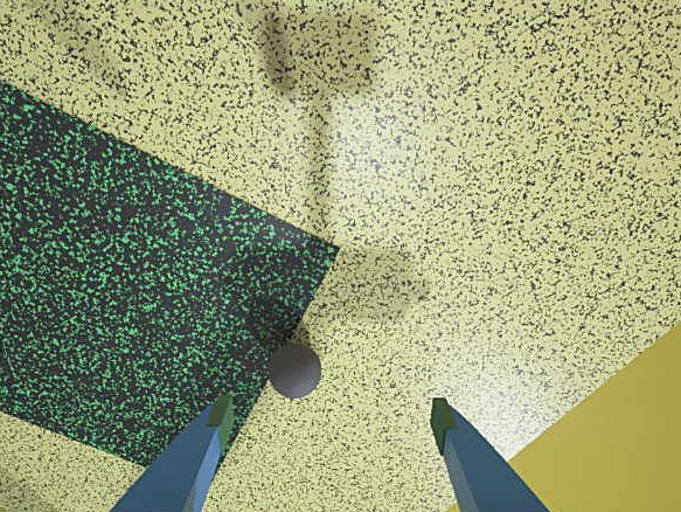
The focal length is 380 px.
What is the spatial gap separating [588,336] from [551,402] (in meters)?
0.065

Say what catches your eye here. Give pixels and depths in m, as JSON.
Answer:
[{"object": "ball", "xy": [294, 371], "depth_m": 0.262}]

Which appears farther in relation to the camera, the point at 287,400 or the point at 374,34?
the point at 287,400

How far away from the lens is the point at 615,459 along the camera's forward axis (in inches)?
53.84

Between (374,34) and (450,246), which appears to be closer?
(374,34)

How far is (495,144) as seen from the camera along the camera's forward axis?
24.6cm

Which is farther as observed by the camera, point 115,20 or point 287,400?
point 287,400

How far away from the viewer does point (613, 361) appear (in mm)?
300

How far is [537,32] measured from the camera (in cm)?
22.5

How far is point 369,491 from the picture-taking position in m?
0.352

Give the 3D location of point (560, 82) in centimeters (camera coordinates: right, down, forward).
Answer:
(13.0, -10.3, 23.4)

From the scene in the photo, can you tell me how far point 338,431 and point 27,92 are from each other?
334 millimetres

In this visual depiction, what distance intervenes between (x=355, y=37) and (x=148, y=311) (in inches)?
9.40

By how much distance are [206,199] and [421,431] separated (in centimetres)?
25.7

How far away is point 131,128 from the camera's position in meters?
0.245

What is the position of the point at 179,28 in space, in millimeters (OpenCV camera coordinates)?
(-95, -134, 226)

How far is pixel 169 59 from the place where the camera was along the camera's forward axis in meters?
0.232

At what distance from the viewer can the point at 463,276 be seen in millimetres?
277
